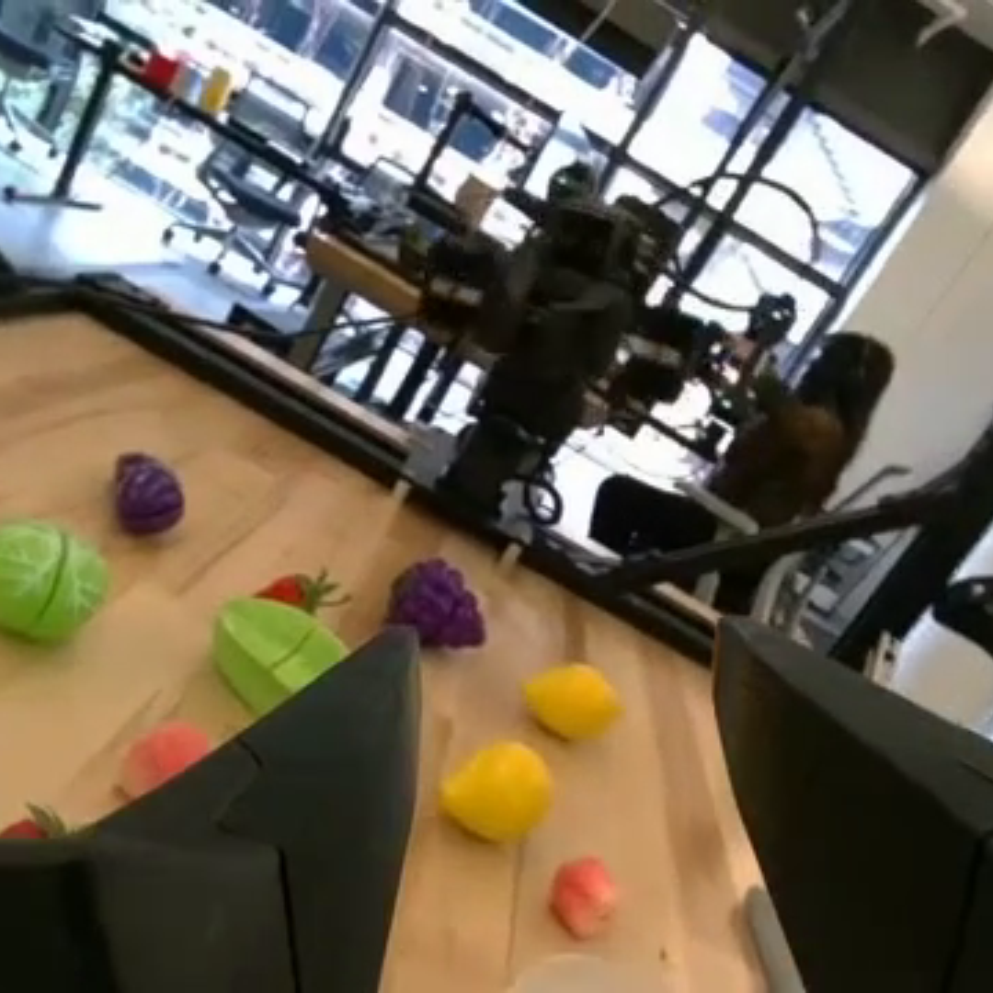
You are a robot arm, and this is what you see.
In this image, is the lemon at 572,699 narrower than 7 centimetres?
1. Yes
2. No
1
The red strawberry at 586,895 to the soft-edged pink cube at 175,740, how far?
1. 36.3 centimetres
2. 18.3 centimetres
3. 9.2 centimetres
2
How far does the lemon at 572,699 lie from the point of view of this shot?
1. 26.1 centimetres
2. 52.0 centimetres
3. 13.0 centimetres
2
